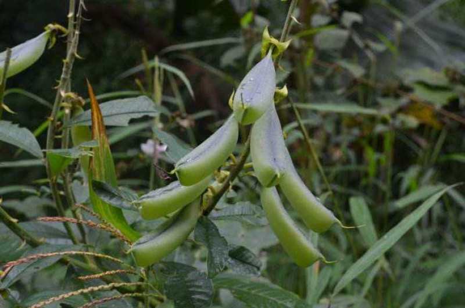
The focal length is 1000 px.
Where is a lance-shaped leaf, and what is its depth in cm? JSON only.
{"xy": [104, 172], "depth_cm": 56.6}
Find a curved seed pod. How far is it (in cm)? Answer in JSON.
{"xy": [268, 149], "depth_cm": 47.7}
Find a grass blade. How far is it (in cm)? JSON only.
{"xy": [387, 241], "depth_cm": 63.3}
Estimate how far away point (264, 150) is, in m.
0.476
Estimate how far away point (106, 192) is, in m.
0.540
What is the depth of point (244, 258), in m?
0.567
